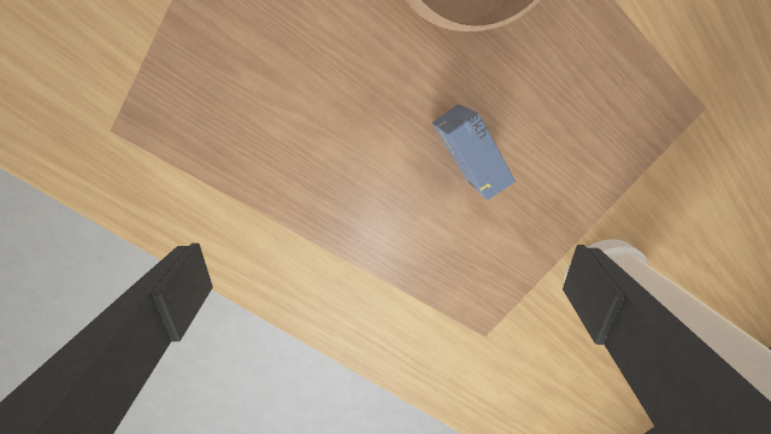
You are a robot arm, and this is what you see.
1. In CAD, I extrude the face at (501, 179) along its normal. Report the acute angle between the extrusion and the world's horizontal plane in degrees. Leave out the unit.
90
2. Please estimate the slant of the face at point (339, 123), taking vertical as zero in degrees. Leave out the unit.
90
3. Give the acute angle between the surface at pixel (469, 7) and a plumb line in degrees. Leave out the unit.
90
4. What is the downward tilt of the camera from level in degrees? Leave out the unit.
65
